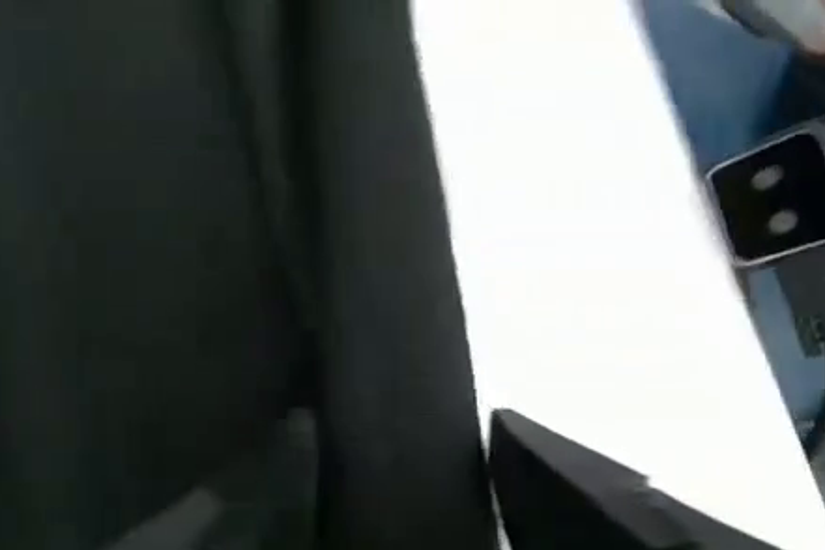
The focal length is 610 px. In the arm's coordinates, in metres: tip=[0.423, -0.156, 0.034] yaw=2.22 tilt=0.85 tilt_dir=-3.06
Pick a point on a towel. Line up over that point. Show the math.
Towel: pixel (384, 375)
Going straight down, the gripper lands at: (406, 447)
Offset right in the picture ≈ -0.010 m
Offset up in the picture ≈ 0.010 m
Picture right, in the arm's axes = (cos(yaw), sin(yaw)) = (cos(2.22), sin(2.22)) = (-0.605, 0.797)
Picture up, in the arm's axes = (-sin(yaw), cos(yaw)) = (-0.797, -0.605)
Move = offset right * picture right + offset up * picture up = -0.010 * (-0.605, 0.797) + 0.010 * (-0.797, -0.605) = (-0.002, -0.014) m
Goal = tip + move = (0.423, -0.156) + (-0.002, -0.014) = (0.421, -0.170) m
Distance to move = sqrt((-0.002)^2 + (-0.014)^2) = 0.014 m
Lined up before moving (within 0.02 m)? 0.014 < 0.02, so yes
